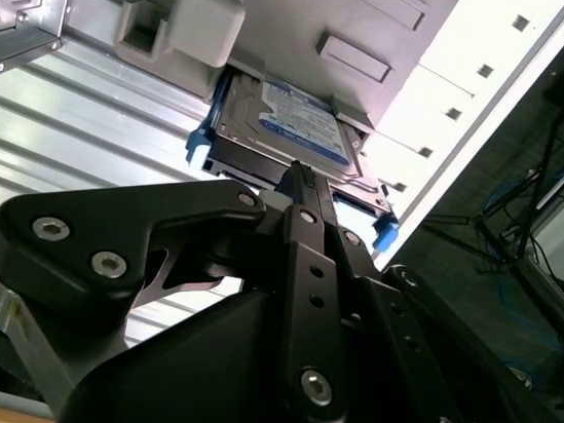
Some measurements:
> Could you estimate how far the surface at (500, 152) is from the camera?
About 49 in.
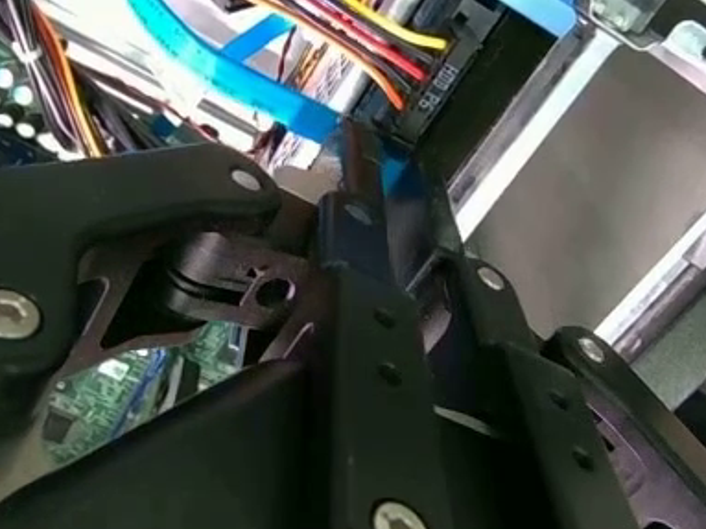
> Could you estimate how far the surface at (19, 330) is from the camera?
About 3 in.
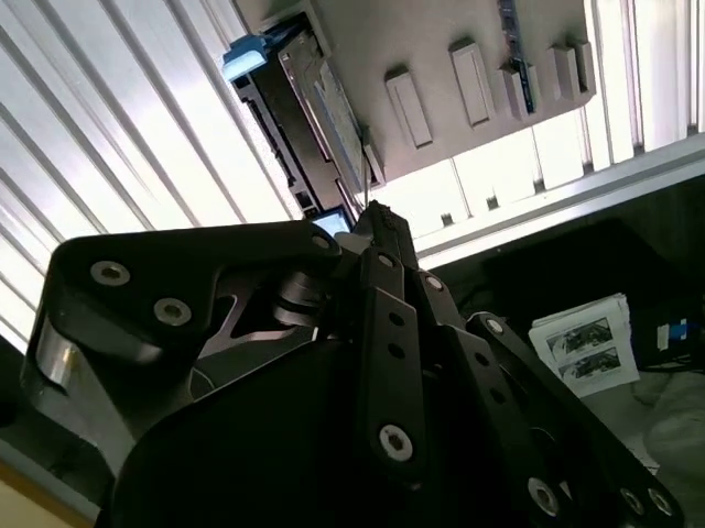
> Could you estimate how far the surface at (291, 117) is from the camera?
About 7 in.
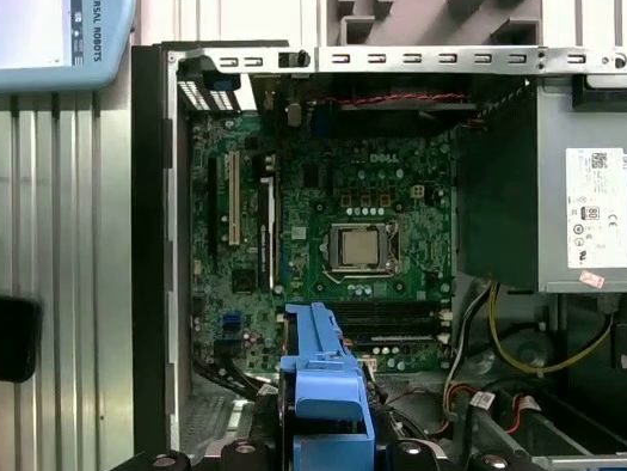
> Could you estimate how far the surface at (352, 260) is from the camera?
About 17 in.
